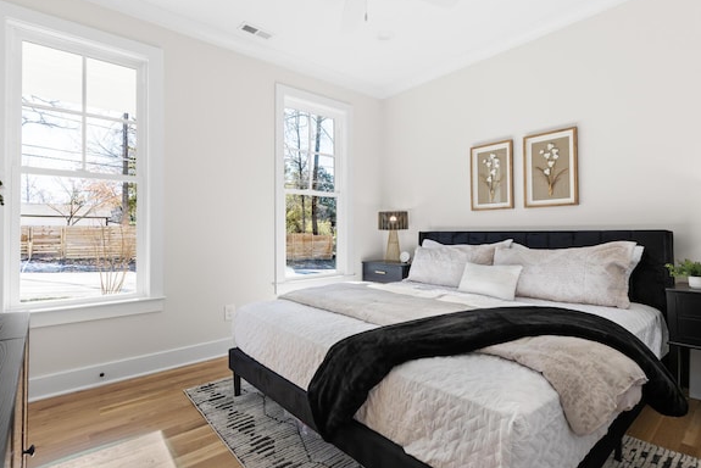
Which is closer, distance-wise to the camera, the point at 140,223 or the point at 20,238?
the point at 20,238

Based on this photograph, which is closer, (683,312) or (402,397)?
(402,397)

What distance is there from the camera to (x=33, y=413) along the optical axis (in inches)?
94.0

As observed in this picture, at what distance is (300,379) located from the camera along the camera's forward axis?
6.16 feet

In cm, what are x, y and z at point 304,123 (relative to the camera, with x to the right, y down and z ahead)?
(-51, -121, 424)

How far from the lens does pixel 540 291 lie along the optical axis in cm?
268

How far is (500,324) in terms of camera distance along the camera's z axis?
5.41 ft

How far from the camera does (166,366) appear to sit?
3107 millimetres

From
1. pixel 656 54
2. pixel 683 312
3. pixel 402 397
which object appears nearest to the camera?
pixel 402 397

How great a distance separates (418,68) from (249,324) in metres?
3.25

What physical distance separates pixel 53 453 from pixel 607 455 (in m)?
2.60

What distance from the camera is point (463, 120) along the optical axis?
3.96 meters

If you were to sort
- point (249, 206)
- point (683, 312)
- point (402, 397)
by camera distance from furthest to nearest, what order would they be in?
point (249, 206), point (683, 312), point (402, 397)

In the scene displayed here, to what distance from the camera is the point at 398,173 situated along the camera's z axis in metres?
4.63

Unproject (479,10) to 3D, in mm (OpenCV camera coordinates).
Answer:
(1028, -1775, 3081)

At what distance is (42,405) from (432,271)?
297cm

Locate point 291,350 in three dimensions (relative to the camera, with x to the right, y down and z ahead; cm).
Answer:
(-30, 60, 197)

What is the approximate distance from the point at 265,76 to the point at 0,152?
2167 millimetres

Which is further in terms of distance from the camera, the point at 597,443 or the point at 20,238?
the point at 20,238

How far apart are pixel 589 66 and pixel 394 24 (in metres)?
1.61

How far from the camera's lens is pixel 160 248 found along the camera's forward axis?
309 cm

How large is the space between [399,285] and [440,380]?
192 centimetres

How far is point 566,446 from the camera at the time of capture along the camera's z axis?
121 cm
